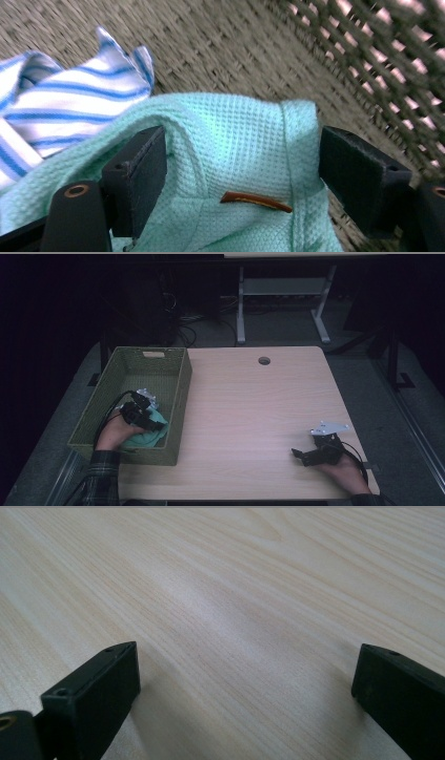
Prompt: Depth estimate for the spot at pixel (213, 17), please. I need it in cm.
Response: 13.8 centimetres

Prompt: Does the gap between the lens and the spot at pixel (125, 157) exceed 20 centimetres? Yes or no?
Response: no

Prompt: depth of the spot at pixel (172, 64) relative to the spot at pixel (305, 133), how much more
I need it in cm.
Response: 4.0 centimetres

